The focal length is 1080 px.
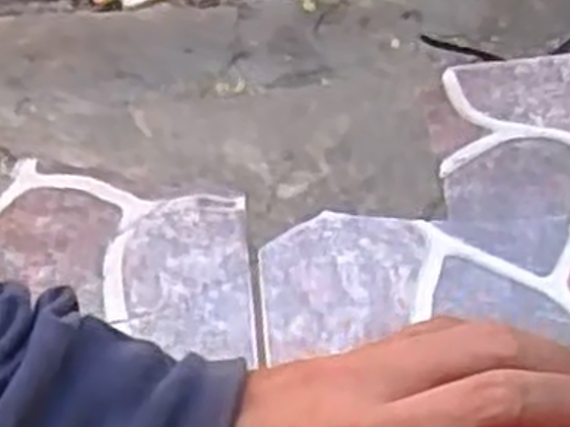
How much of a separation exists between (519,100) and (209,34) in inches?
9.09

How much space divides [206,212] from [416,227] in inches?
4.52

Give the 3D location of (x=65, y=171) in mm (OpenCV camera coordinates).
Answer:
(-125, -24, 625)

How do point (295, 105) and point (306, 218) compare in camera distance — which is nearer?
point (306, 218)

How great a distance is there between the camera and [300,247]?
567 mm

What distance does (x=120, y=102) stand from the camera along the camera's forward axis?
2.368ft

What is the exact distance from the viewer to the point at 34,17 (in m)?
0.78

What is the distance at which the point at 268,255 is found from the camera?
567 millimetres

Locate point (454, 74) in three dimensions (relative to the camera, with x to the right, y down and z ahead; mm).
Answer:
(103, -84, 655)

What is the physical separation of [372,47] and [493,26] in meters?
0.08

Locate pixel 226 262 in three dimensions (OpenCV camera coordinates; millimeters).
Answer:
(-31, 26, 575)

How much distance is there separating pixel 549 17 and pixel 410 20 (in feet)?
0.31

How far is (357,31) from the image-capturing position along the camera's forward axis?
74.8cm

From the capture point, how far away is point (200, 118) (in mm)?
663

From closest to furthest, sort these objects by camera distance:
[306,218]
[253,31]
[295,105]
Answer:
1. [306,218]
2. [295,105]
3. [253,31]

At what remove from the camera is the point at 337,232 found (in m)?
0.57

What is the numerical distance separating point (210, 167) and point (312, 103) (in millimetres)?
80

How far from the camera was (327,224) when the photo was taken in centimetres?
57.5

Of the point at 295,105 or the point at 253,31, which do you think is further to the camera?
the point at 253,31

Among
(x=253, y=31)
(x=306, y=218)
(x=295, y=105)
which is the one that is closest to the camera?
(x=306, y=218)

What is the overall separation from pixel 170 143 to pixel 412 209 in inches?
6.09

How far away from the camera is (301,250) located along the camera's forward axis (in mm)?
565

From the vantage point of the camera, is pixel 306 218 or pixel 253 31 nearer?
pixel 306 218
